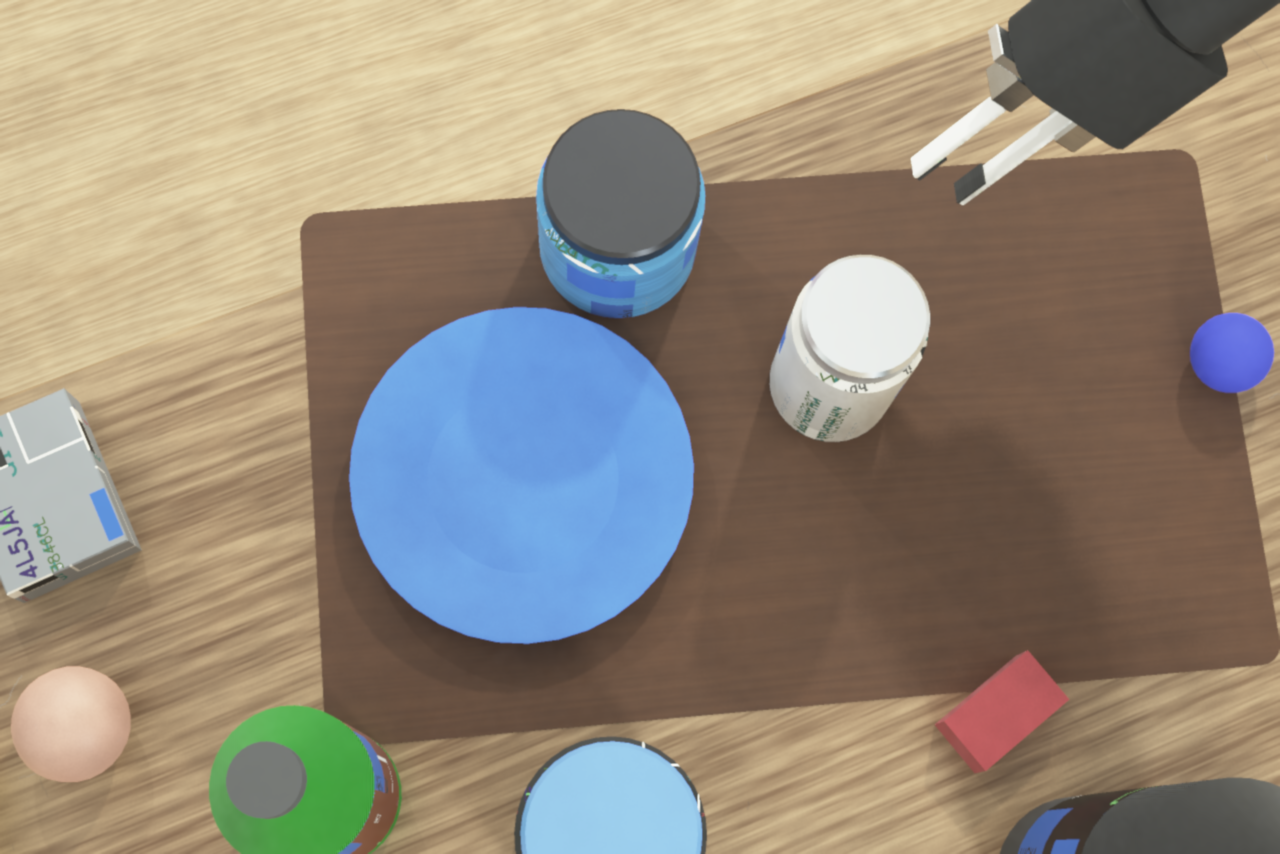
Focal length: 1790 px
Q1. Which is closest to the camera between the plate near (521, 475) and the spot at pixel (695, 125)?
A1. the plate near (521, 475)

Q2. Which is closest to the camera between the box near (55, 500) and the spot at pixel (200, 177)?
A2. the box near (55, 500)

Q3. Which is closest to the camera between the spot at pixel (441, 481) and the spot at pixel (783, 45)?
A3. the spot at pixel (441, 481)

Q4. Which is closest to the camera between the jar near (619, 213) and the spot at pixel (583, 32)?
A4. the jar near (619, 213)

